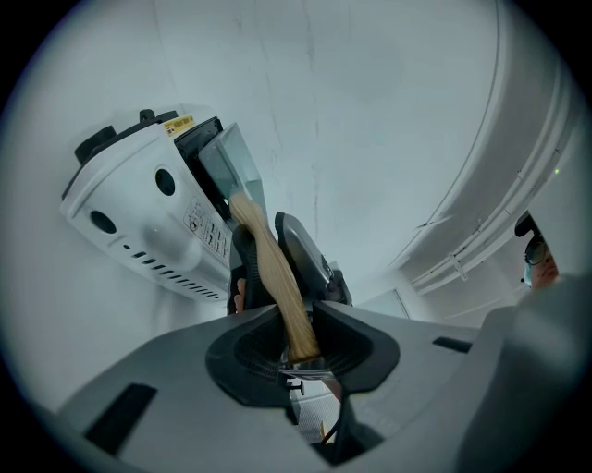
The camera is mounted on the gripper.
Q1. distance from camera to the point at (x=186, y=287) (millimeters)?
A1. 133 mm

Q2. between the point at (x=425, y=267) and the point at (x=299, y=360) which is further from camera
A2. the point at (x=425, y=267)

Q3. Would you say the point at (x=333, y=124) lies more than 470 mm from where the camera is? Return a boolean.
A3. false

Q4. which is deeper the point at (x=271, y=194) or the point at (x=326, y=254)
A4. the point at (x=326, y=254)

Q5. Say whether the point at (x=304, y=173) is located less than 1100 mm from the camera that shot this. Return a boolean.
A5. true

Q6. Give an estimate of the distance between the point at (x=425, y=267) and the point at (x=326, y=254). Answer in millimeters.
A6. 2083 mm

